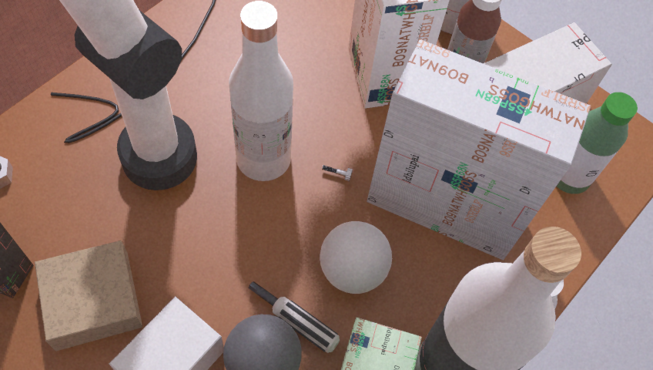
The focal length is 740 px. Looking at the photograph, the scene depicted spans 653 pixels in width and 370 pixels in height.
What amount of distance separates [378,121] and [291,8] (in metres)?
0.191

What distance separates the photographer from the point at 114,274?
2.288 feet

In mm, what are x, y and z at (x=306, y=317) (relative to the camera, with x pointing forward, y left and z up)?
(703, 19, -127)

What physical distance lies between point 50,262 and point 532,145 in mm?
454

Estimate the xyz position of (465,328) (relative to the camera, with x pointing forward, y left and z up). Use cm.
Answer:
(52.9, -10.0, -10.3)

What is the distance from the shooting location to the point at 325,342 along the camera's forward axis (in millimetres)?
694

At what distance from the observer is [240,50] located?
0.873 m

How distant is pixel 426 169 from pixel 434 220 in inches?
3.62

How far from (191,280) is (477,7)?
409 millimetres

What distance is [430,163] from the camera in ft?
2.206

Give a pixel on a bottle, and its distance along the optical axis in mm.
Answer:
[502, 309], 499 mm

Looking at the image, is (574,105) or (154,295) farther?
(154,295)

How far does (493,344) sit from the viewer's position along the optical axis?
1.700 feet

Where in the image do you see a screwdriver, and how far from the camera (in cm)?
[299,320], 70.2 cm

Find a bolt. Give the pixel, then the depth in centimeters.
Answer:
(339,172), 79.2 centimeters

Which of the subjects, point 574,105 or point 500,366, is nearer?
point 500,366

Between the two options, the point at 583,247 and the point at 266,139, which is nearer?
the point at 266,139

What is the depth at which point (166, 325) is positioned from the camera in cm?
66.2

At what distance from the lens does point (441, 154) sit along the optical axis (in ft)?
2.145

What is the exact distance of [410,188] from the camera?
0.725 m
